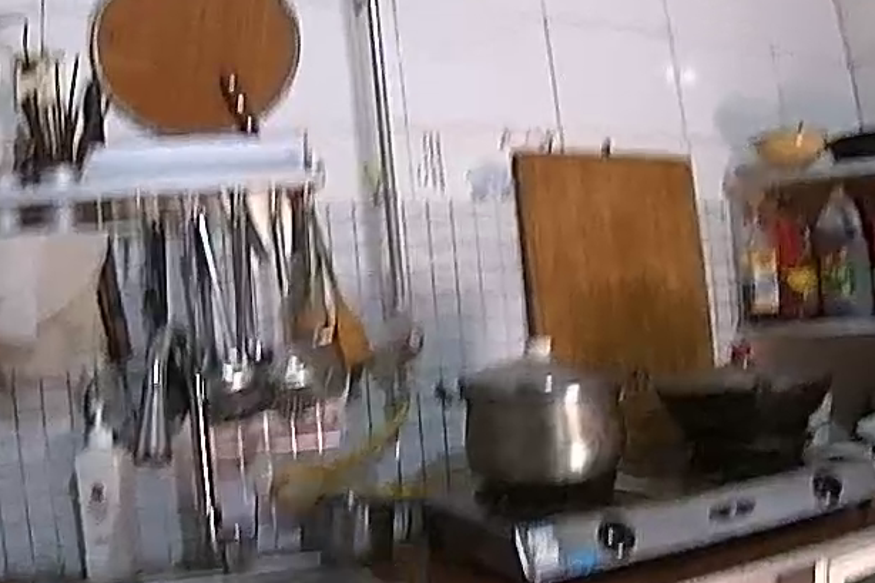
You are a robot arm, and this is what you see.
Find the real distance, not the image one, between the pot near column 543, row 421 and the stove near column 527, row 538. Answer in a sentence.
It's about 19.3 centimetres.

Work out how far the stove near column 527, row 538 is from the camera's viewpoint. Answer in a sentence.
The stove near column 527, row 538 sits about 110.2 centimetres away.

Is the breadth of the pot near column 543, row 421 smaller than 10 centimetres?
nope

